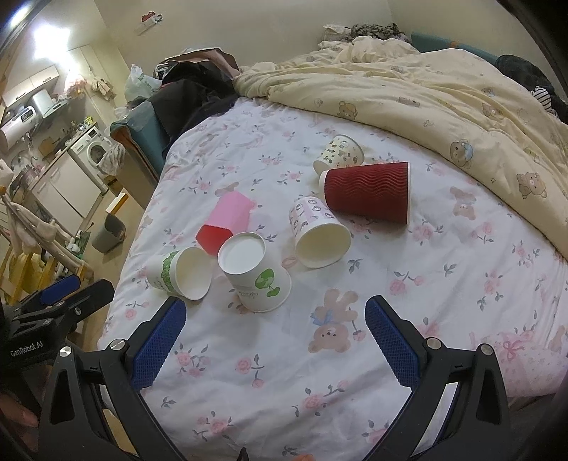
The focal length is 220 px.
Q: Could you figure out which of the quilt located at (426,91) and the scattered cups located at (258,272) is farther away?
A: The quilt
Q: depth of the point at (207,137)
A: ~0.600 m
Q: Estimate depth: the point at (400,297).
A: ~0.213 m
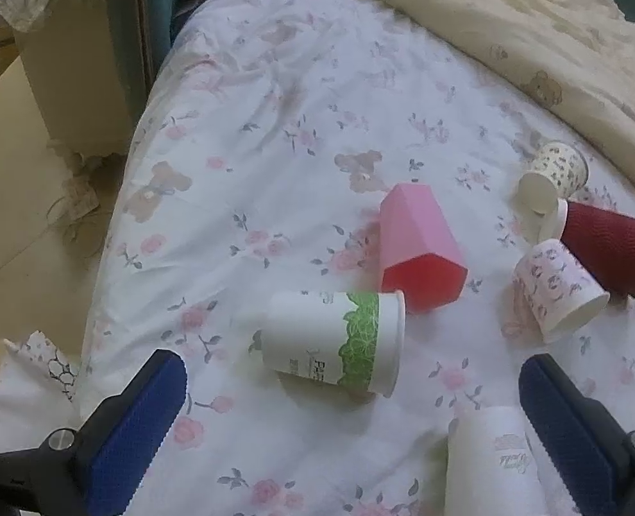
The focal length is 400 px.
Q: Could you figure out which of the green-banded cup located at (333,340) and the point at (391,206) is farther away?
A: The point at (391,206)
Q: depth of the small printed cup located at (551,177)
A: ~0.354 m
Q: Estimate depth: the pink-patterned cup located at (560,290).
A: ~0.270 m
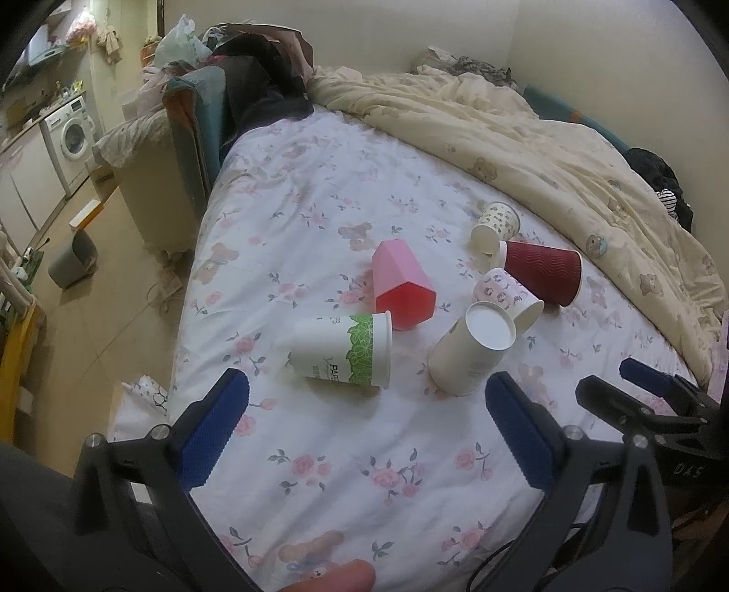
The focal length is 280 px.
Q: Could you figure out which of the point at (152,146) and the dark red ribbed cup located at (541,270) is farther away?
A: The point at (152,146)
Q: depth of the pink cup located at (400,285)
A: ~0.263 m
Q: Estimate depth: the small dotted cup located at (494,225).
A: ~0.380 m
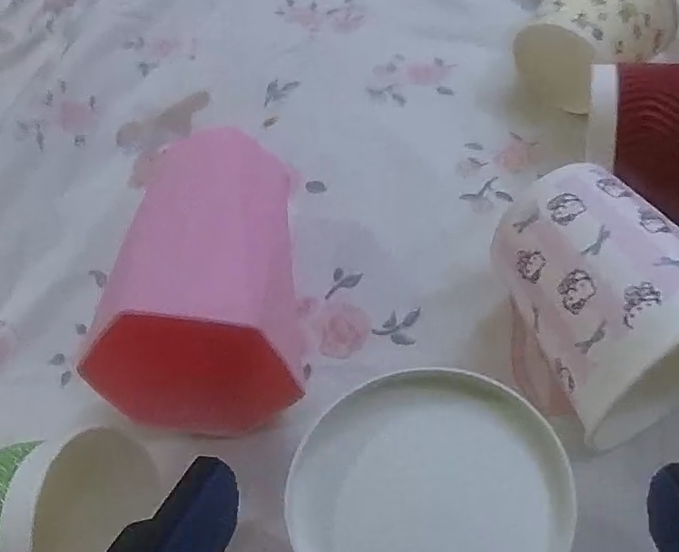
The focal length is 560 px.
Q: Could you figure out which of the small printed cup located at (597,28) and the pink faceted cup located at (207,287) is farther away?
A: The small printed cup
Q: depth of the point at (619,232)
A: ~0.139 m
Q: Estimate depth: the point at (627,344).
A: ~0.123 m
